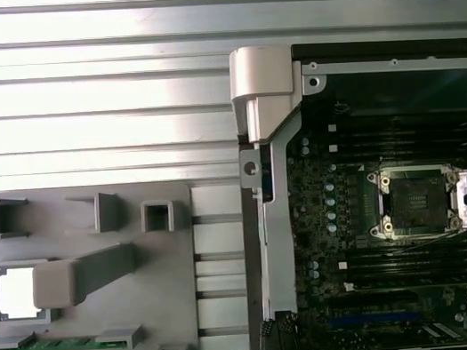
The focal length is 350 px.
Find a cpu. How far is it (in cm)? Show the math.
Location: (12, 292)
Edges: (17, 267), (20, 318)
Size in pixels = √((20 - 17)² + (318 - 267)²) = 51 px
True size ≈ 5.1 cm
Depth = focal length × true size / size in pixels = 350 × 5.1 / 51 = 35.0 cm
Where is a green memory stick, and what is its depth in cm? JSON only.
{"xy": [58, 344], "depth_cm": 34.9}
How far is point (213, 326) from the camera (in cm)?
37.3
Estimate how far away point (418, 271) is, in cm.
35.7
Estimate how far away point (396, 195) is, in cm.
35.9
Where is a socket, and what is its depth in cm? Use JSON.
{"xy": [415, 202], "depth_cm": 35.9}
